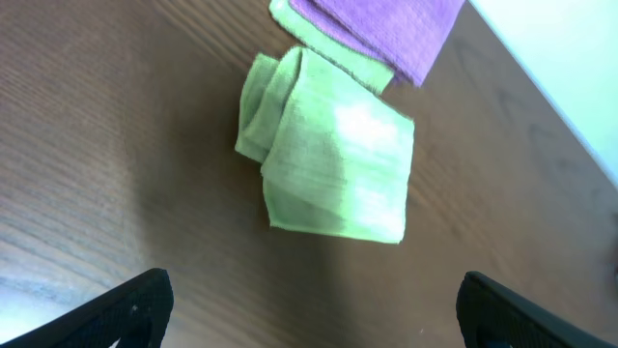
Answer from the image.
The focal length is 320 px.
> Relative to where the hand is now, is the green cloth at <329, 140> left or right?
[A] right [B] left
A
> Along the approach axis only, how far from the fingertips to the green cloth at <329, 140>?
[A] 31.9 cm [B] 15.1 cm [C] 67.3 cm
B
